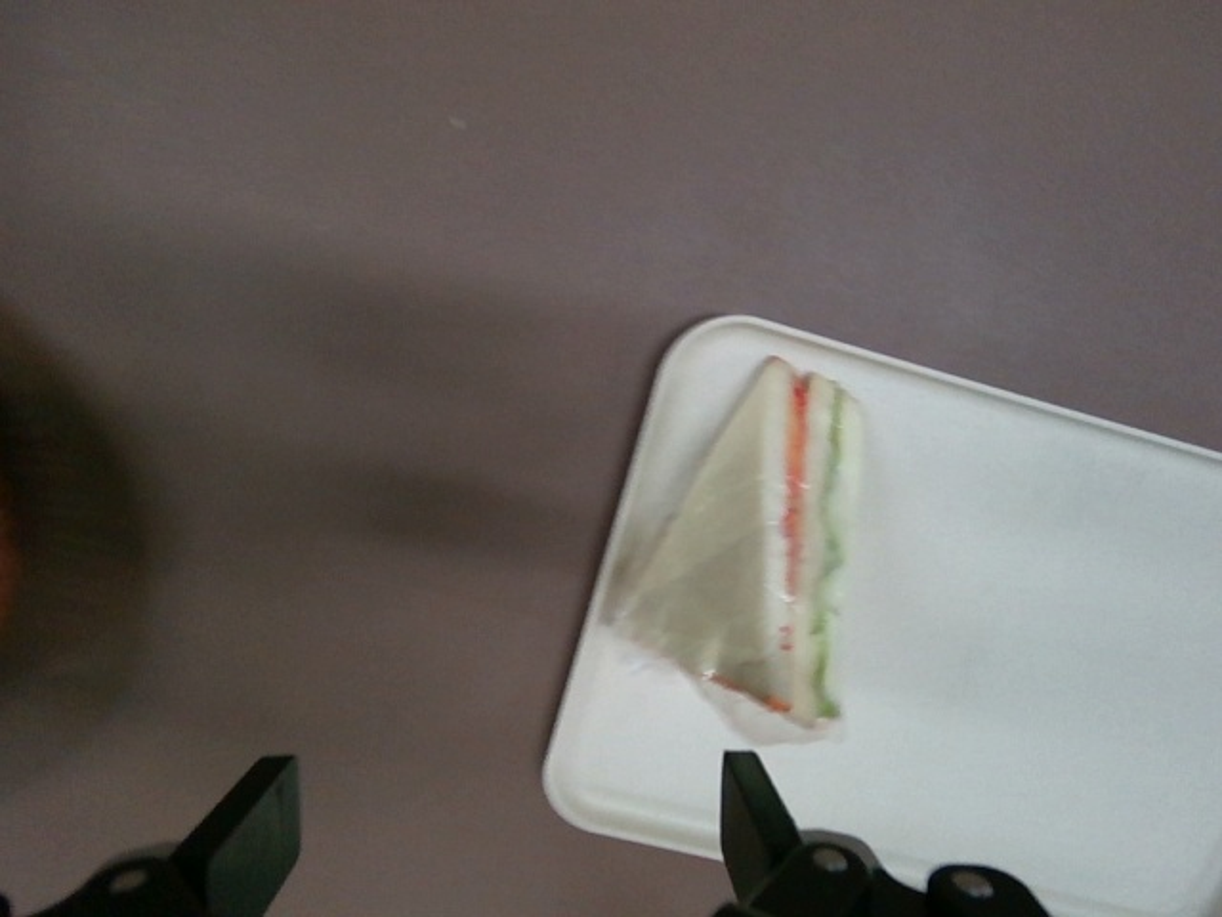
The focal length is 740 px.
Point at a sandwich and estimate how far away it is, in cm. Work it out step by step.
Pixel: (736, 597)
Endpoints: (719, 685), (853, 401)
Span in pixels = sqrt((853 - 719)**2 + (685 - 401)**2) = 314 px
Actual span ~ 14.0 cm
Distance = focal length * actual span / span in pixels = 740 * 14.0 / 314 = 33.0 cm
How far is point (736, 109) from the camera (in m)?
0.31
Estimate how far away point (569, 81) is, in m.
0.30
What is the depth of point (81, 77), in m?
0.30
